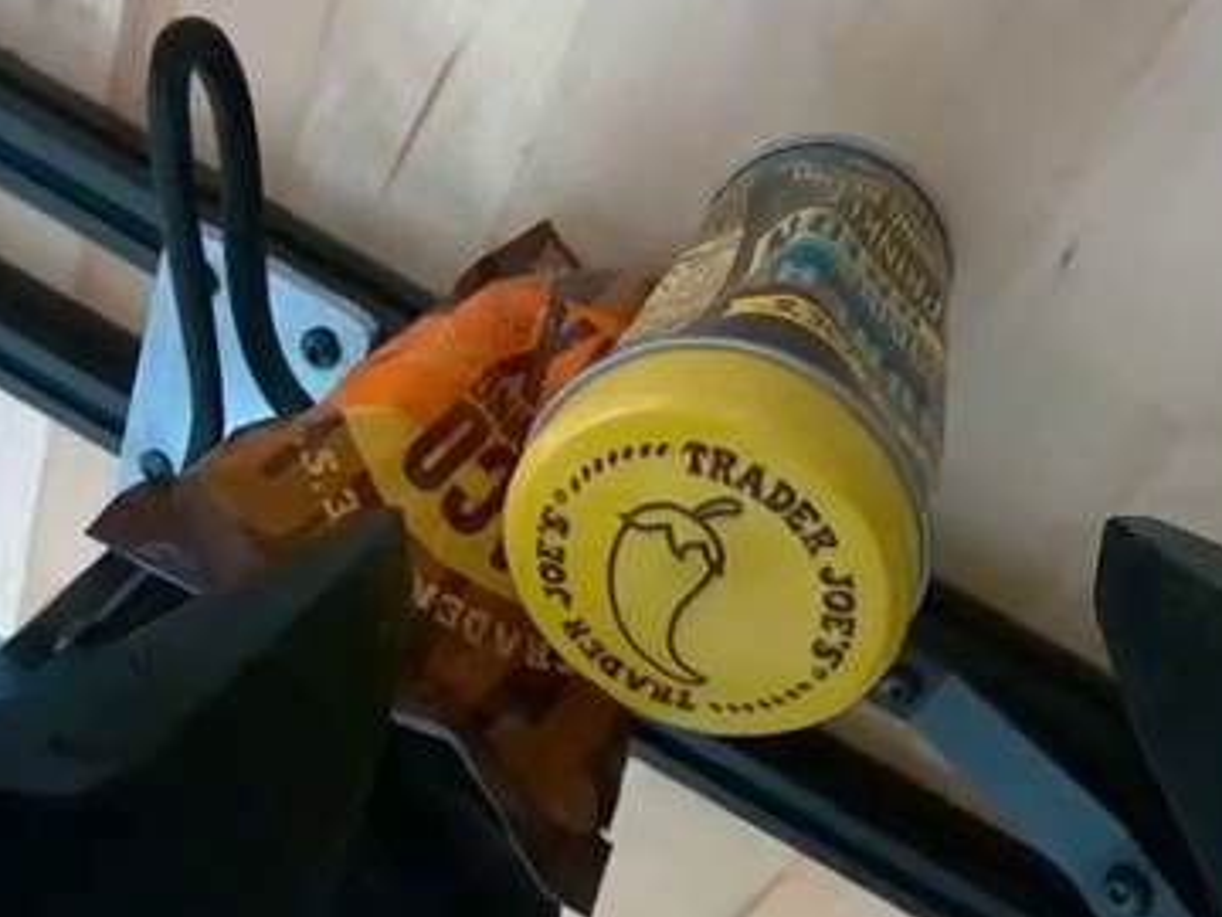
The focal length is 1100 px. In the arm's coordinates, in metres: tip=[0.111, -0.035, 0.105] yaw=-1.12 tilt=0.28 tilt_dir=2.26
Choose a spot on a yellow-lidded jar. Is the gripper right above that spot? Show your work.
Yellow-lidded jar: pixel (731, 541)
Spot straight below the gripper: (752, 501)
Gap right in the picture ≈ -0.002 m
Gap up in the picture ≈ -0.006 m
Picture right, in the arm's axes = (cos(yaw), sin(yaw)) = (cos(-1.12), sin(-1.12)) = (0.436, -0.900)
Picture up, in the arm's axes = (-sin(yaw), cos(yaw)) = (0.900, 0.436)
Move = gap right × picture right + gap up × picture up = -0.002 × (0.436, -0.900) + (-0.006) × (0.900, 0.436) = (-0.006, -0.001) m
Goal = tip + move = (0.111, -0.035) + (-0.006, -0.001) = (0.105, -0.036) m
Distance to move = √((-0.006)² + (-0.001)²) = 0.006 m
Lined up (within 0.02 m)? 0.006 < 0.02, so yes
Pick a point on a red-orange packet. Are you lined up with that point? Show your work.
Red-orange packet: pixel (439, 446)
Spot straight below the gripper: (752, 501)
Gap right in the picture ≈ -0.051 m
Gap up in the picture ≈ -0.014 m (measured parallel to the ground, though from here the point appears above the landing spot)
Picture right, in the arm's axes = (cos(yaw), sin(yaw)) = (cos(-1.12), sin(-1.12)) = (0.436, -0.900)
Picture up, in the arm's axes = (-sin(yaw), cos(yaw)) = (0.900, 0.436)
Move = gap right × picture right + gap up × picture up = -0.051 × (0.436, -0.900) + (-0.014) × (0.900, 0.436) = (-0.035, 0.040) m
Goal = tip + move = (0.111, -0.035) + (-0.035, 0.040) = (0.076, 0.005) m
Distance to move = √((-0.035)² + 0.040²) = 0.053 m
Lined up (within 0.02 m)? 0.053 ≥ 0.02, so no
